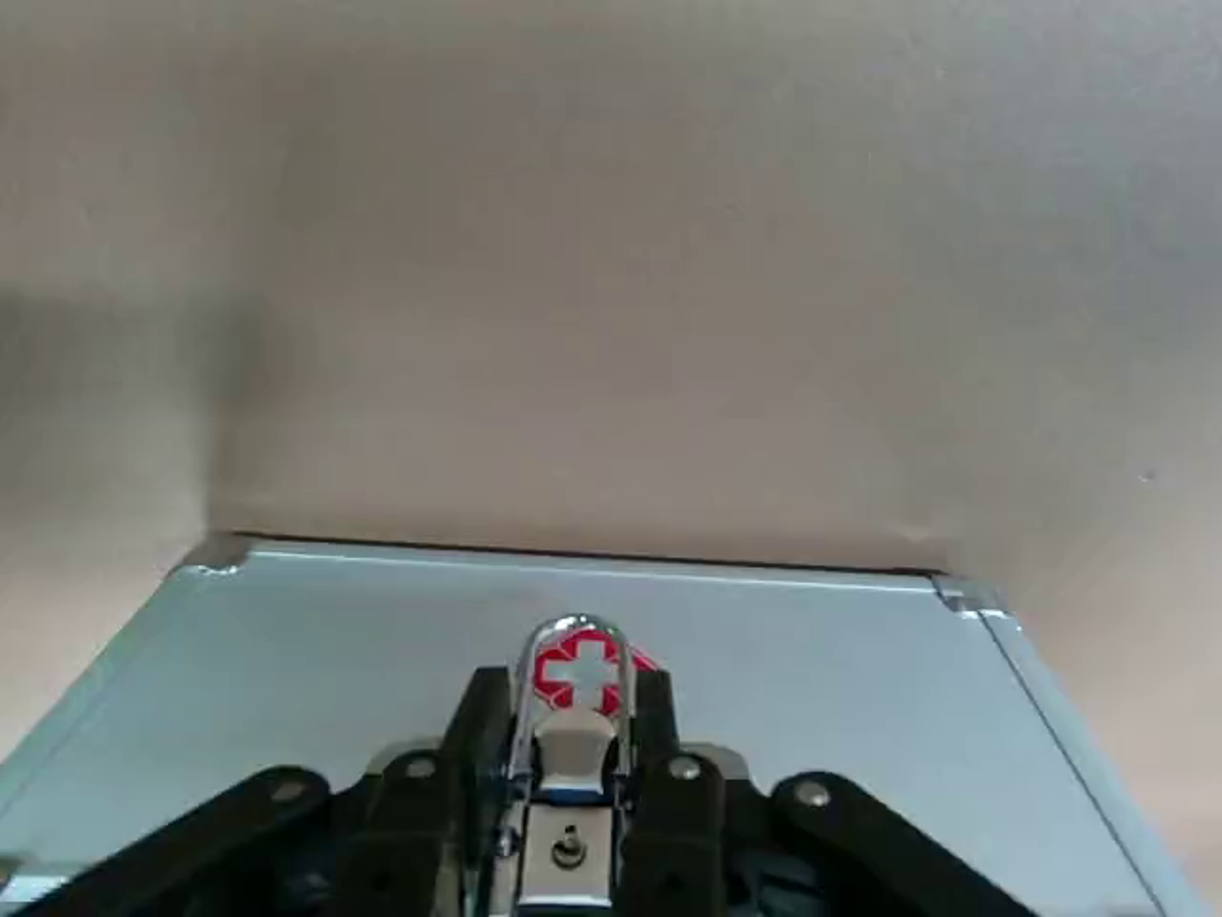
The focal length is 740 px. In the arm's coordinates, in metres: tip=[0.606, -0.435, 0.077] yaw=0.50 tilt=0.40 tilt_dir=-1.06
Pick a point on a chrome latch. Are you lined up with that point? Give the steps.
Chrome latch: at (577, 660)
Spot straight below the gripper: (575, 709)
Gap right in the picture ≈ -0.002 m
Gap up in the picture ≈ -0.009 m, after correcting for the viewing angle (in raw pixels, the point is above the landing spot)
Picture right, in the arm's axes = (cos(yaw), sin(yaw)) = (cos(0.50), sin(0.50)) = (0.878, 0.479)
Picture up, in the arm's axes = (-sin(yaw), cos(yaw)) = (-0.479, 0.878)
Move = gap right * picture right + gap up * picture up = -0.002 * (0.878, 0.479) + (-0.009) * (-0.479, 0.878) = (0.003, -0.009) m
New position = tip + move = (0.606, -0.435) + (0.003, -0.009) = (0.609, -0.444) m
Length of the move = sqrt(0.003^2 + (-0.009)^2) = 0.009 m
Lined up (within 0.02 m)? 0.009 < 0.02, so yes
